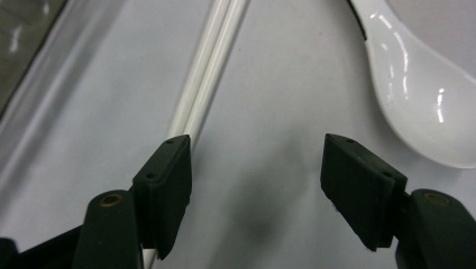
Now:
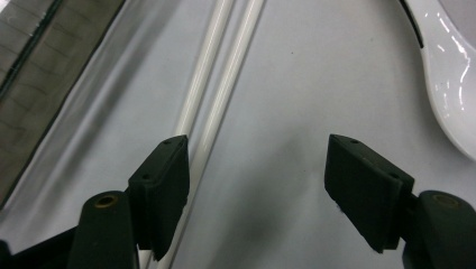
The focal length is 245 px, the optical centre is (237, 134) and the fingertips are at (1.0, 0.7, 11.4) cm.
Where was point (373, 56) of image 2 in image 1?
[322, 50]
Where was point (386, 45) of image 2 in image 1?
[334, 38]
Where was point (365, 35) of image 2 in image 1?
[313, 29]
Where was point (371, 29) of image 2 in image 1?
[319, 23]
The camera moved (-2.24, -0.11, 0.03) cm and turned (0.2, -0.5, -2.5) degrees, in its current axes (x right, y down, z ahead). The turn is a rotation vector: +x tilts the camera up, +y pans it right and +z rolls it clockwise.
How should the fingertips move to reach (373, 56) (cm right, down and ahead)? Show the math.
Match in image 1: (322, 50)
Lens distortion: small
With the camera's turn undone = (322, 50) rotated by (-0.2, 0.5, 2.5) degrees = (328, 55)
Shift in x = 328 − 373 = -45 px
Pixels from centre = 328 − 237 = 91 px
Depth = (focal length × move right − pixels from centre × move ahead) ÷ shift = (245 × (-2.24) − 91 × 0.03) ÷ (-45) = (-548.8 − 2.73) ÷ (-45) = -551.53 ÷ (-45) = 12.3 cm
Right of the camera = (x − centre x) × depth ÷ focal length = (373 − 237) × 12.3 ÷ 245 = 6.8 cm
Down from the camera = (y − centre y) × depth ÷ focal length = (56 − 134) × 12.3 ÷ 245 = -3.9 cm
Offset = (right, down, depth) − fingertips = (6.8, -3.9, 12.3) − (1.0, 0.7, 11.4) = (5.8, -4.6, 0.9) cm
Between the fingers? no
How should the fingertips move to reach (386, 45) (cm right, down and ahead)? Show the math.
Match in image 1: (334, 38)
Lens distortion: small
With the camera's turn undone = (334, 38) rotated by (-0.2, 0.5, 2.5) degrees = (340, 43)
Shift in x = 340 − 386 = -46 px
Pixels from centre = 340 − 237 = 103 px
Depth = (focal length × move right − pixels from centre × move ahead) ÷ shift = (245 × (-2.24) − 103 × 0.03) ÷ (-46) = (-548.8 − 3.09) ÷ (-46) = -551.89 ÷ (-46) = 12.0 cm
Right of the camera = (x − centre x) × depth ÷ focal length = (386 − 237) × 12.0 ÷ 245 = 7.3 cm
Down from the camera = (y − centre y) × depth ÷ focal length = (45 − 134) × 12.0 ÷ 245 = -4.4 cm
Offset = (right, down, depth) − fingertips = (7.3, -4.4, 12.0) − (1.0, 0.7, 11.4) = (6.3, -5.1, 0.6) cm
Between the fingers? no
